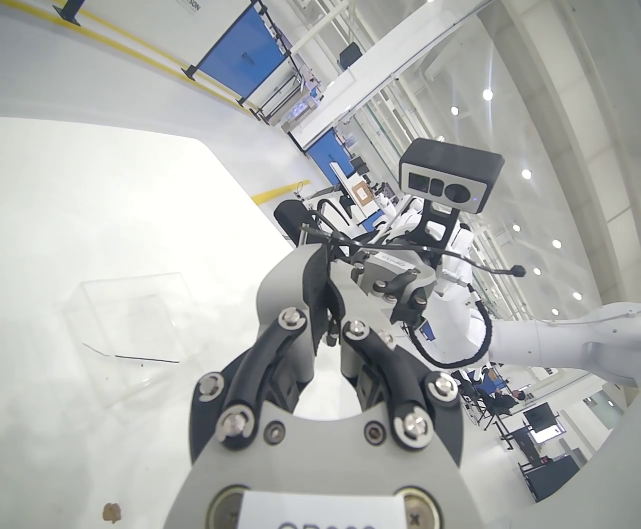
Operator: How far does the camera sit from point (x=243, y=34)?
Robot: Maybe 257.1 centimeters.
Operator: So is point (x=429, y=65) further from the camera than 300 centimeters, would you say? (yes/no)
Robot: yes
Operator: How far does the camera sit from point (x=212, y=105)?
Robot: Estimated at 279.4 centimeters.
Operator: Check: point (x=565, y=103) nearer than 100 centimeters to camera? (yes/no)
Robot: no
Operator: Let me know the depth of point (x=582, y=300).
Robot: It's roughly 417.1 centimeters from the lens.
